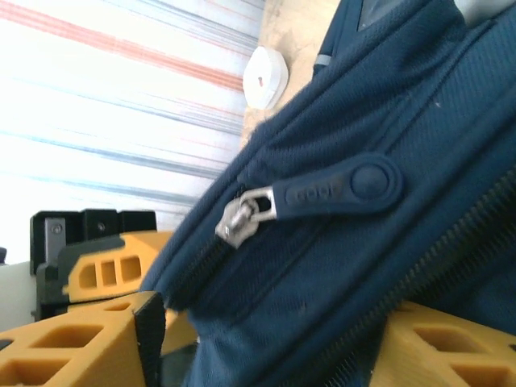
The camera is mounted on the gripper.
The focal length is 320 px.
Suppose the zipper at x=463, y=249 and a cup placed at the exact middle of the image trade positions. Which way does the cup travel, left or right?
right
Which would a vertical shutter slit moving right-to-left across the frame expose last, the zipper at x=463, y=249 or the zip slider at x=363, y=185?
the zip slider
